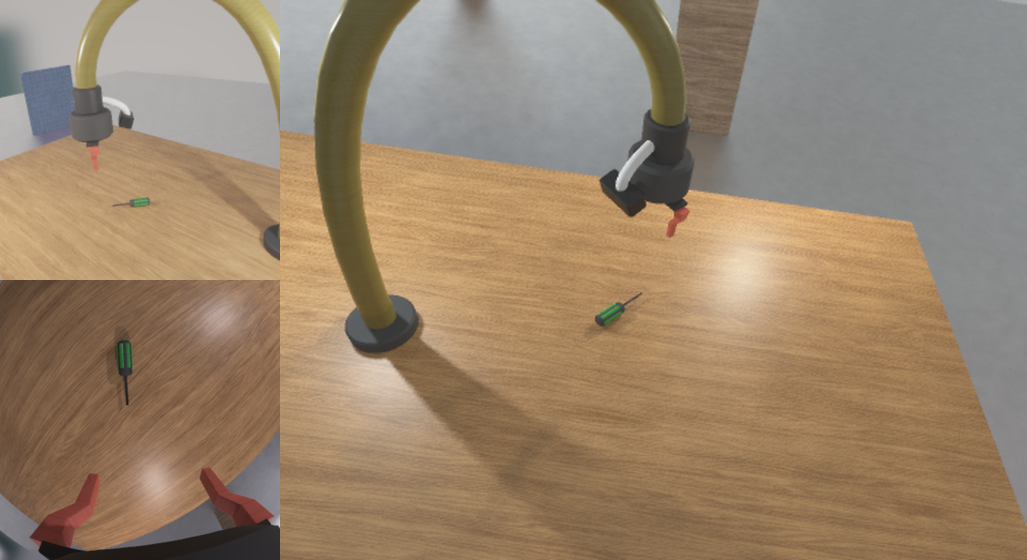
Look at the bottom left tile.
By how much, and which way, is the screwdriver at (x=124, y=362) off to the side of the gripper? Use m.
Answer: Left by 0.02 m
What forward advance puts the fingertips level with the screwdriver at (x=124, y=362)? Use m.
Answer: About 0.12 m
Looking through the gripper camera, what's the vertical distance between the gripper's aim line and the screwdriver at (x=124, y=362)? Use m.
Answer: Up by 0.08 m
